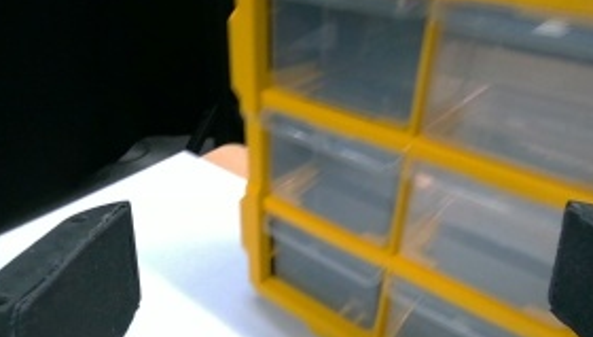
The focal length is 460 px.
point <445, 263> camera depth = 30.4 centimetres.
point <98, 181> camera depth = 155.5 centimetres.
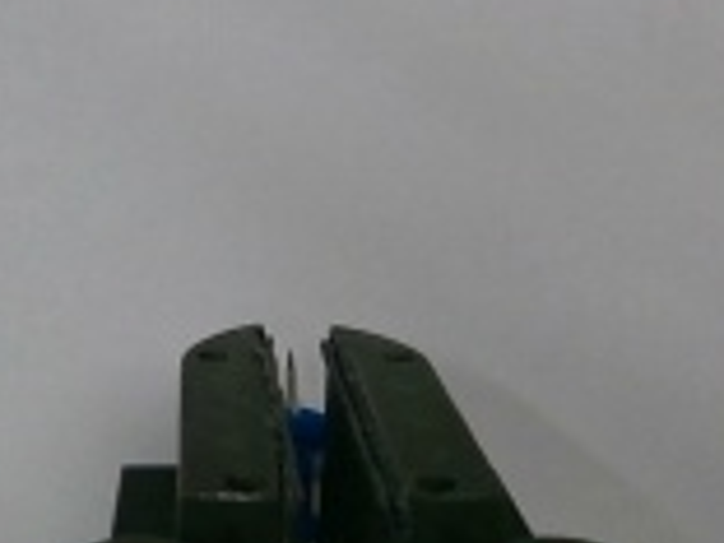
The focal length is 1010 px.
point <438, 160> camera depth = 13.8 centimetres.
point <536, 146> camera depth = 14.1 centimetres.
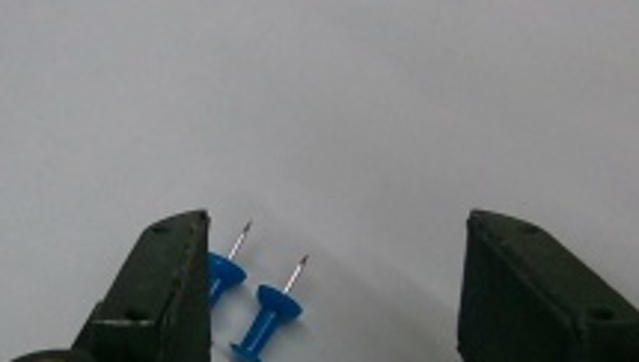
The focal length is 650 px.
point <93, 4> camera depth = 16.2 centimetres.
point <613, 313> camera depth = 6.9 centimetres.
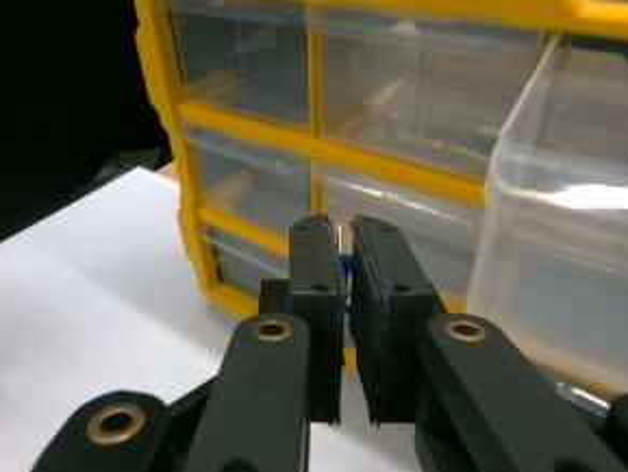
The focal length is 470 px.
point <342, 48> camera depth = 25.2 centimetres.
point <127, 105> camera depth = 159.6 centimetres.
